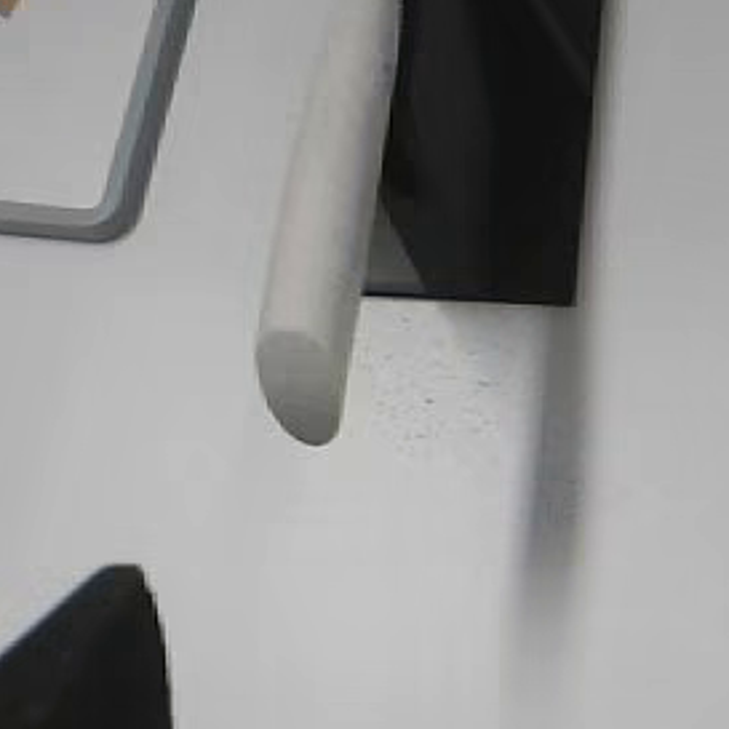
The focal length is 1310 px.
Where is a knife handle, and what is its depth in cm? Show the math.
Location: (327, 172)
Edge pixels: (288, 164), (380, 181)
Span in the image = sqrt((380 - 288)^2 + (181 - 164)^2) = 94 px
Physical span ≈ 2.2 cm
Distance = focal length * physical span / span in the image = 1310 * 2.2 / 94 = 30.7 cm
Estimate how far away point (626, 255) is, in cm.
43.7
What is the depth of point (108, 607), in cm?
10.6
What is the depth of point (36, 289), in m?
0.465
